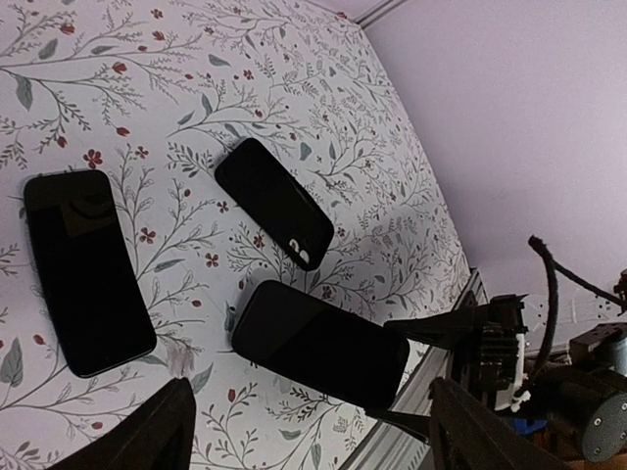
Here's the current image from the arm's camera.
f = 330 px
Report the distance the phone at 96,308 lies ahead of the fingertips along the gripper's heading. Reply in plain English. The remaining forward travel before the fingers are even with the phone at 96,308 is 90 millimetres.
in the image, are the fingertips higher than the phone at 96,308 No.
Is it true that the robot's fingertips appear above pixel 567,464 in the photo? Yes.
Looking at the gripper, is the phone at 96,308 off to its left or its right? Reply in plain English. The side of the gripper that the phone at 96,308 is on is the left.
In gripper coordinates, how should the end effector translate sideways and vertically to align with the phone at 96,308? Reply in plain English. To line the gripper up with the phone at 96,308 in its own frame, it should move 149 millimetres to the left and 46 millimetres down.
